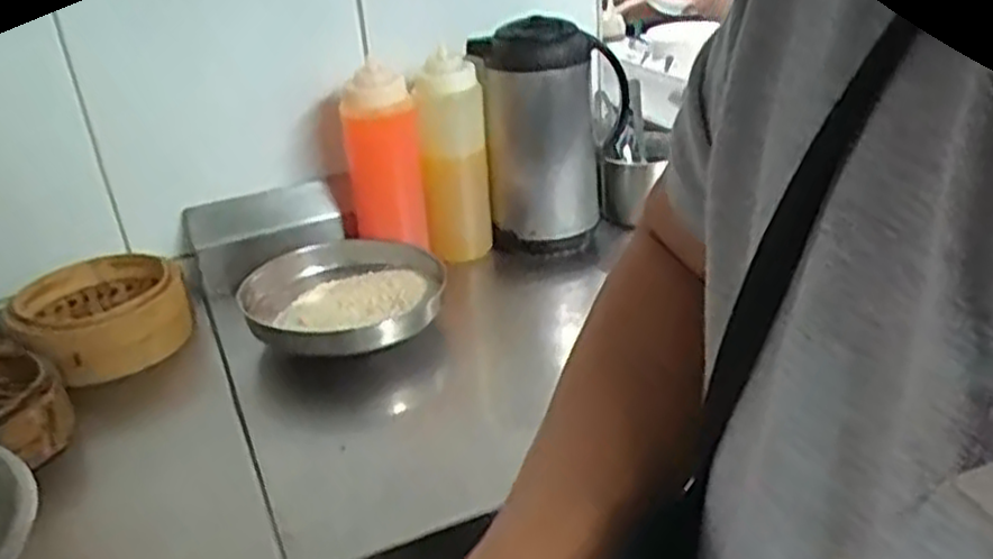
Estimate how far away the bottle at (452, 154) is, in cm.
94.1
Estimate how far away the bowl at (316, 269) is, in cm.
87.5
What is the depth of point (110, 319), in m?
0.80
